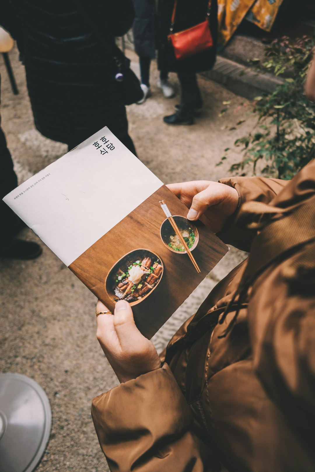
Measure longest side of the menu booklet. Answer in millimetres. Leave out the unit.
222
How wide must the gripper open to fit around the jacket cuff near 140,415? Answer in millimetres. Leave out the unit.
96
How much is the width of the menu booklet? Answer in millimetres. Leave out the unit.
146
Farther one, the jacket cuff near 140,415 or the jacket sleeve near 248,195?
jacket sleeve
